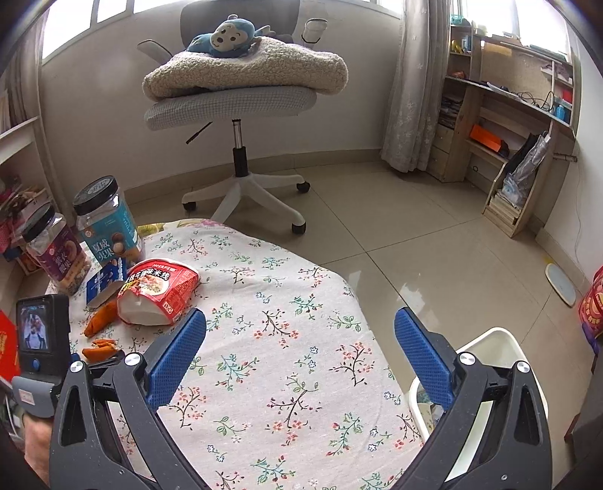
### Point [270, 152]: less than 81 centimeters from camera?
No.

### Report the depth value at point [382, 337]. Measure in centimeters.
54.3 centimeters.

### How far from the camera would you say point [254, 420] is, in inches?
7.5 inches.

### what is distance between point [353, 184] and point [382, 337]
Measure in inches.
33.0 inches.

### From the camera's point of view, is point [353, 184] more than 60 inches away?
No.

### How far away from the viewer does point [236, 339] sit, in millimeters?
266 millimeters.

